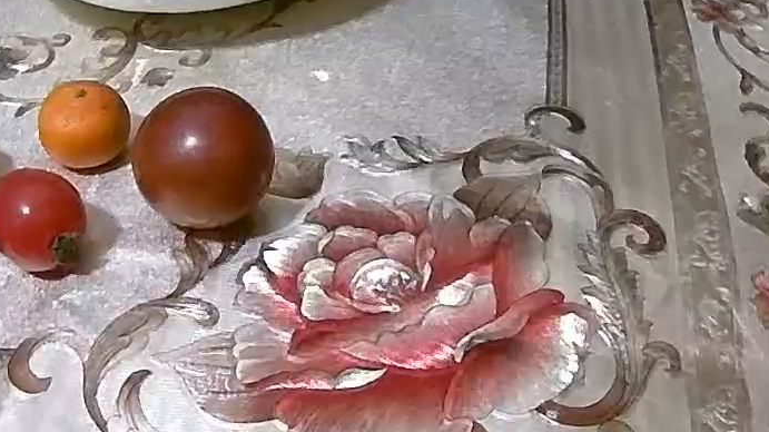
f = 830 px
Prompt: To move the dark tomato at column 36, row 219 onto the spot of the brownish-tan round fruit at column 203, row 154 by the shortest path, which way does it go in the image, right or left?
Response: right

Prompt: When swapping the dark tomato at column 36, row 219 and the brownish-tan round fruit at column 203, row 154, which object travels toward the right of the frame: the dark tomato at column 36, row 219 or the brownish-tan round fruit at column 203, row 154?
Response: the dark tomato

